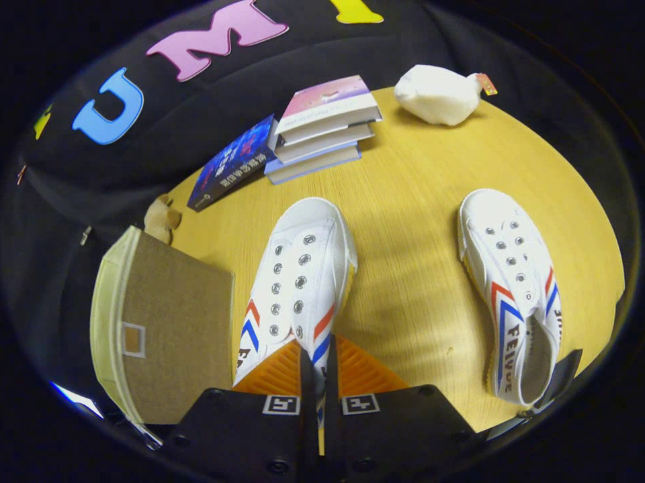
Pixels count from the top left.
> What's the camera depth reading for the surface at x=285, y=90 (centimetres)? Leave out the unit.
50.5
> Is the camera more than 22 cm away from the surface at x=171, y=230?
yes
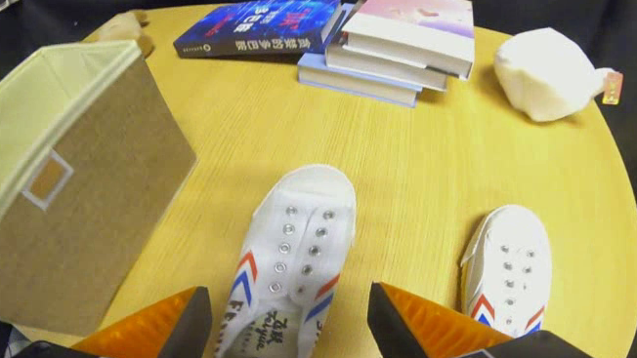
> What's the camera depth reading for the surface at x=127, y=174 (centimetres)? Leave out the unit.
24.4
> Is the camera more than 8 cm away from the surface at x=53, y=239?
yes
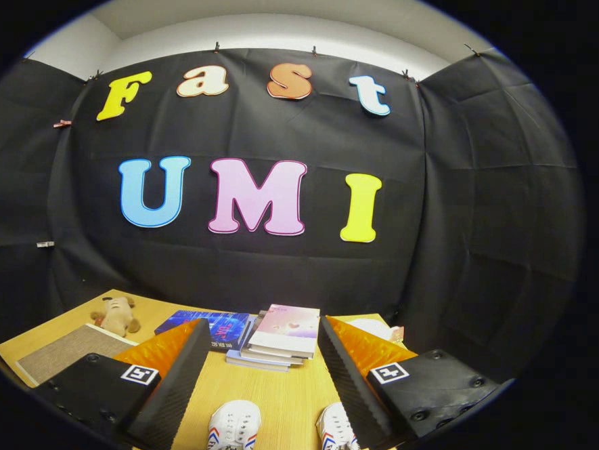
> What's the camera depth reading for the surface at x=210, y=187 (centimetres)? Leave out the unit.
78.0
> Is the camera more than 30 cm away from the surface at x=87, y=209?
yes
